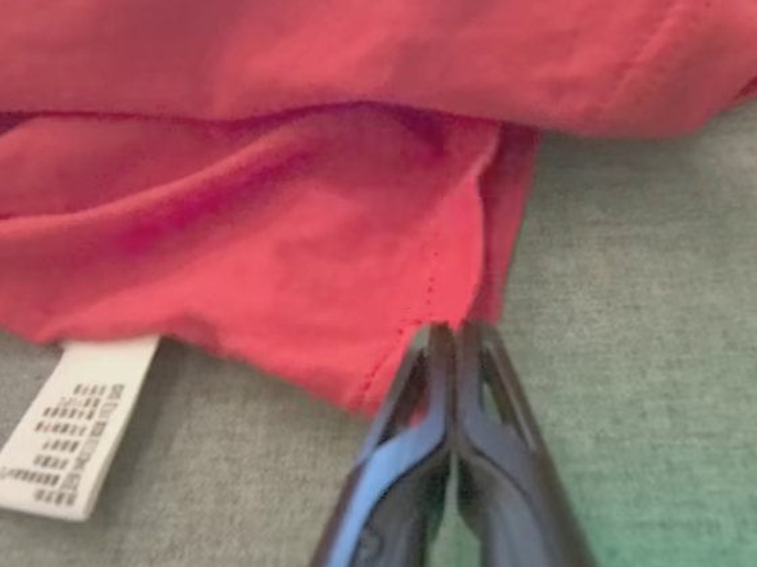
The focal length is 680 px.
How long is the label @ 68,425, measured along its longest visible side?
3.4 cm
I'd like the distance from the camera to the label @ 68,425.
13.3 cm
